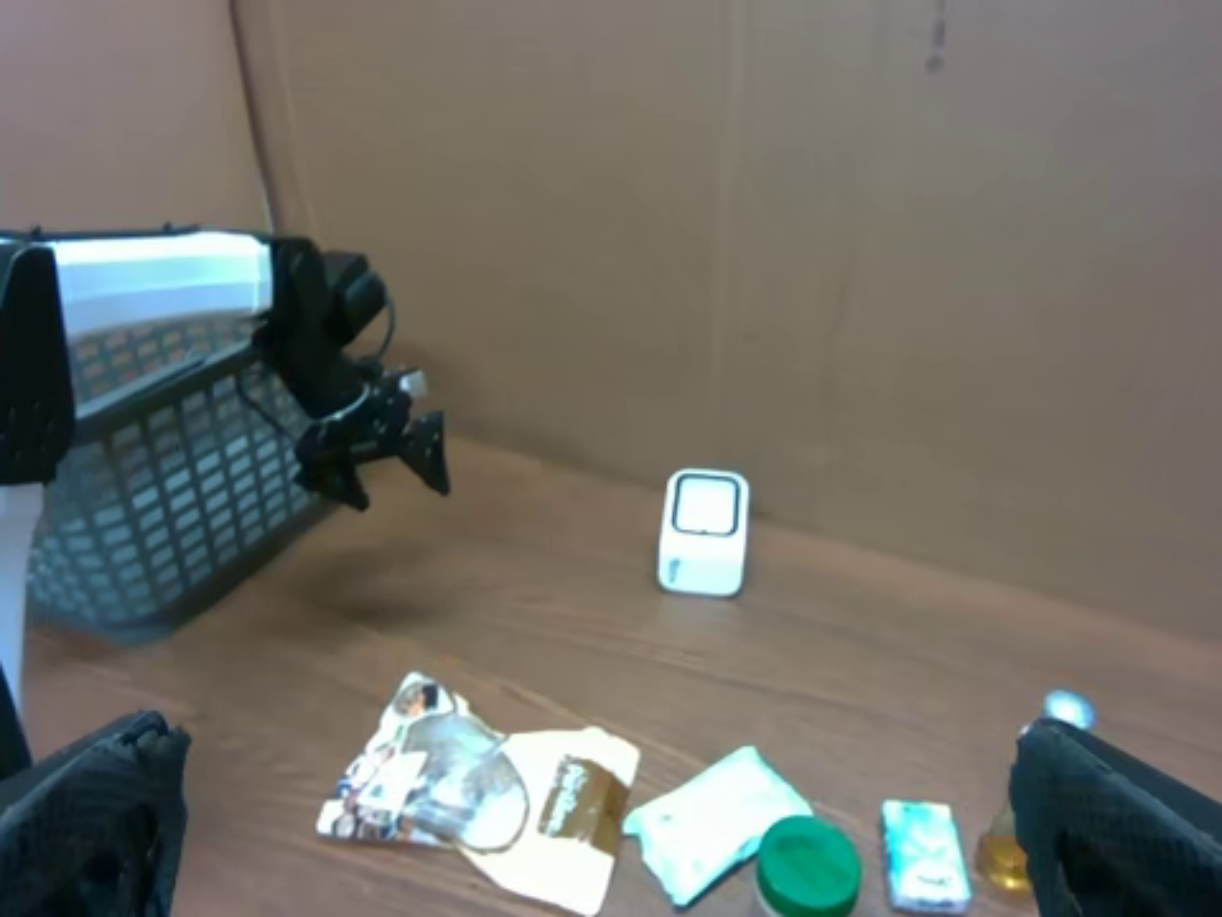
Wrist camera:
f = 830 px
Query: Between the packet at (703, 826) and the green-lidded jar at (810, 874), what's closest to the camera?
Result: The green-lidded jar
